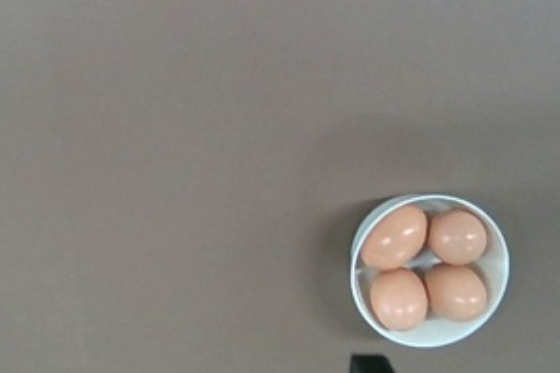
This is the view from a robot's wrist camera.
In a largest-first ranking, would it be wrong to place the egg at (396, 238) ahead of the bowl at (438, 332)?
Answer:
Yes.
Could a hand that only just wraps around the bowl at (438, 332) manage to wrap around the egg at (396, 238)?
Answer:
Yes.
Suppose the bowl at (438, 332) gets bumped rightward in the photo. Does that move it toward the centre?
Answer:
No.
